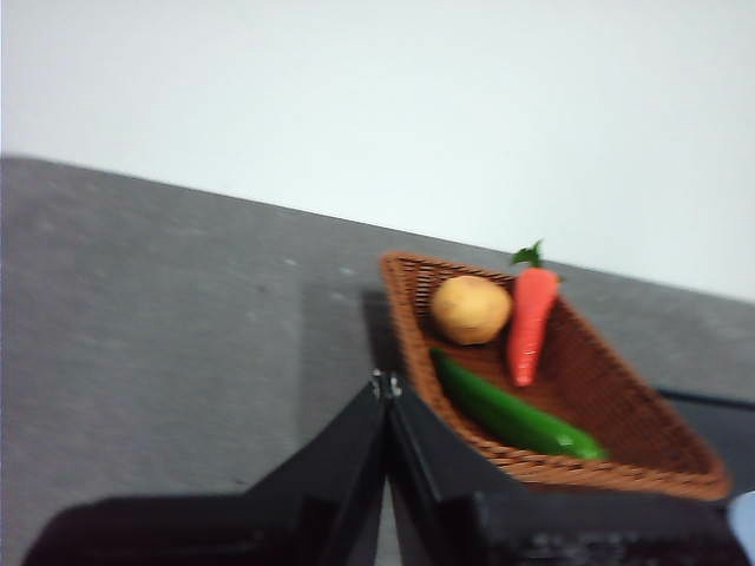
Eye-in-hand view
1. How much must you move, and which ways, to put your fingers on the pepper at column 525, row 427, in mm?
right: 94 millimetres, down: 146 millimetres, forward: 190 millimetres
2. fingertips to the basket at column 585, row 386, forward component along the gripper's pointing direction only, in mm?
269 millimetres
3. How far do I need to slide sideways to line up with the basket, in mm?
right: 164 millimetres
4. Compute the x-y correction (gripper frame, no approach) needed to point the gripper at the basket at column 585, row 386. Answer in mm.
right: 164 millimetres, down: 162 millimetres
